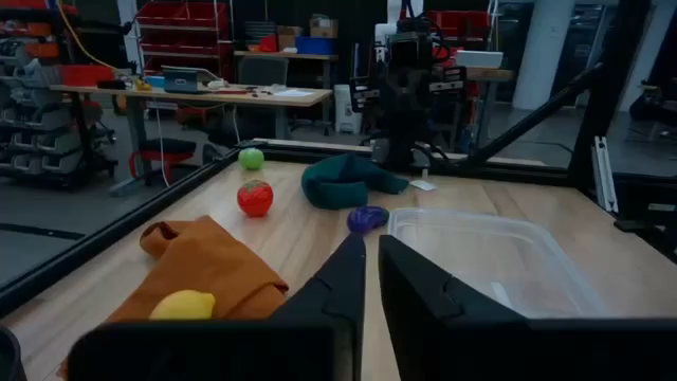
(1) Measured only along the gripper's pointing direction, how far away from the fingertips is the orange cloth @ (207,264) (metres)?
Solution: 0.206 metres
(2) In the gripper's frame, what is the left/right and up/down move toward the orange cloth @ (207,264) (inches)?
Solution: 5.7 inches to the left, 5.1 inches down
